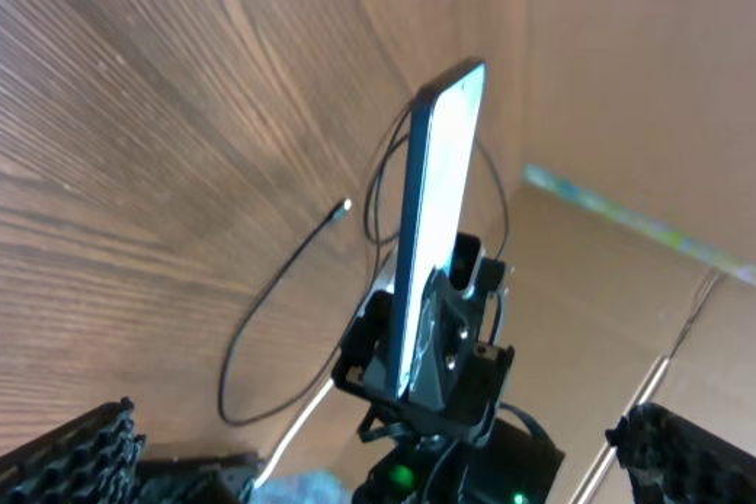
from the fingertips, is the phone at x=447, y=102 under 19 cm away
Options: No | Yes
Yes

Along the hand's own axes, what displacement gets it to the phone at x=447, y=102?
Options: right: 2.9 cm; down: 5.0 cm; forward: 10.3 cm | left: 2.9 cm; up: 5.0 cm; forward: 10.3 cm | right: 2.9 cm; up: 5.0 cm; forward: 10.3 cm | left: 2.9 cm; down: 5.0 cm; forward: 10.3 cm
right: 2.9 cm; up: 5.0 cm; forward: 10.3 cm

